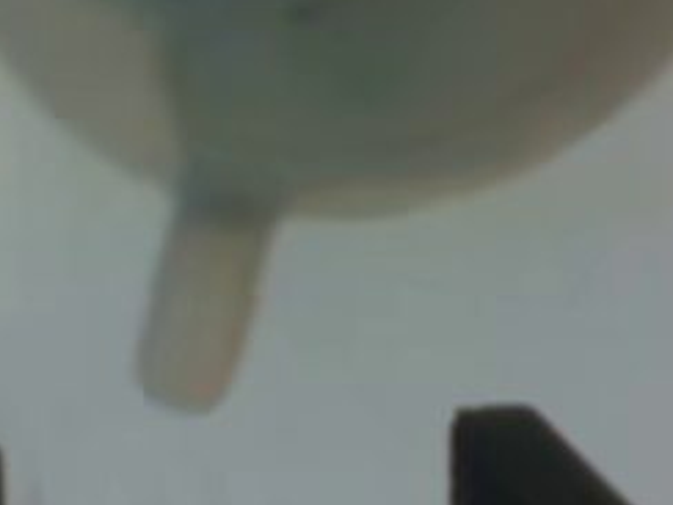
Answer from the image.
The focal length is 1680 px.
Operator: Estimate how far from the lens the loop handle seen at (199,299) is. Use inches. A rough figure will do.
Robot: The camera is 9 inches from the loop handle seen at (199,299).
